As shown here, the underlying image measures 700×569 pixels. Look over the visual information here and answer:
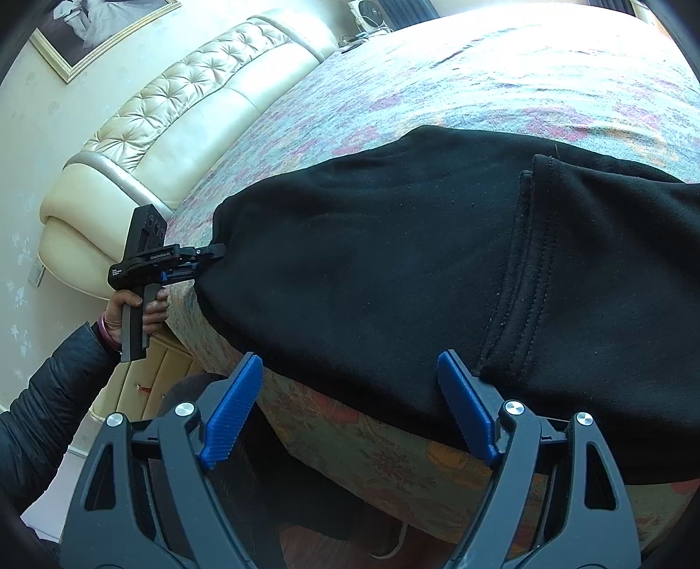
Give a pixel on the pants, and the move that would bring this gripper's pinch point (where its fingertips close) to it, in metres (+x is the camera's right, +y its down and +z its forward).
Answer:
(372, 262), offset (0.014, -0.052, 0.058)

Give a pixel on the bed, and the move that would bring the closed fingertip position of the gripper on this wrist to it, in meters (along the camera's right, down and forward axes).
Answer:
(481,79), offset (0.202, -0.357, 0.167)

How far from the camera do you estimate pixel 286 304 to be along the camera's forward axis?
20.9 cm

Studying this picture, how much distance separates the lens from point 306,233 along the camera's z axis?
24.5 cm

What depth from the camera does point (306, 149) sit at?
44.2 centimetres

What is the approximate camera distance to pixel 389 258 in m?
0.181

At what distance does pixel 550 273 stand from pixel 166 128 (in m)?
1.228

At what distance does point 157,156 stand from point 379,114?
0.891 m

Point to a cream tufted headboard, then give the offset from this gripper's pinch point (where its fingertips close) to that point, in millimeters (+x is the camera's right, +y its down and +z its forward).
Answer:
(174,101), offset (-748, -816, 643)

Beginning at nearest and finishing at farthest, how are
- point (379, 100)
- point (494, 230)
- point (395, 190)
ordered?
point (494, 230) → point (395, 190) → point (379, 100)

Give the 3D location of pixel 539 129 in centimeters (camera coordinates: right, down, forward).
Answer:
(19.2, -15.8, 19.3)

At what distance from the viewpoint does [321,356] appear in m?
0.167

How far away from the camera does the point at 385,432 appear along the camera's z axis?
0.148 m

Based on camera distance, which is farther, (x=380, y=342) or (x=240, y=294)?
(x=240, y=294)

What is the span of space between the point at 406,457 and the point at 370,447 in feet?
0.087

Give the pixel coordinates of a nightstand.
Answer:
(145, 381)

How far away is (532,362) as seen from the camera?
9.1cm

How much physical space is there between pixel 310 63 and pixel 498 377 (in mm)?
1725

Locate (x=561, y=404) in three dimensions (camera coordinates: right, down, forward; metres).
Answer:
(0.086, 0.048, 0.078)

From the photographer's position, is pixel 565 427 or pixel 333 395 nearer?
pixel 565 427

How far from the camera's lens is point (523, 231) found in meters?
0.122
